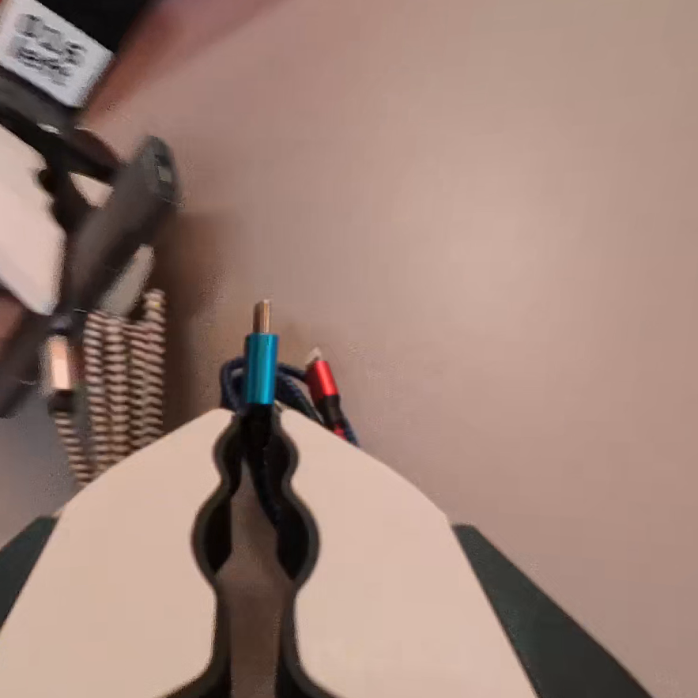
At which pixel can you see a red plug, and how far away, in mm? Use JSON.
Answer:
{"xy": [325, 380], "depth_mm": 192}

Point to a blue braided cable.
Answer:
(268, 484)

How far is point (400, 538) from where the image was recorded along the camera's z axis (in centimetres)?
9.2

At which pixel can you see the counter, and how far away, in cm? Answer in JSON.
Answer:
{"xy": [649, 270], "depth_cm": 23.0}

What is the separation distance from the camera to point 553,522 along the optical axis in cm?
19.0

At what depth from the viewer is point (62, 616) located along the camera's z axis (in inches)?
2.75

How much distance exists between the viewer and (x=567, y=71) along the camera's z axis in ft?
0.955
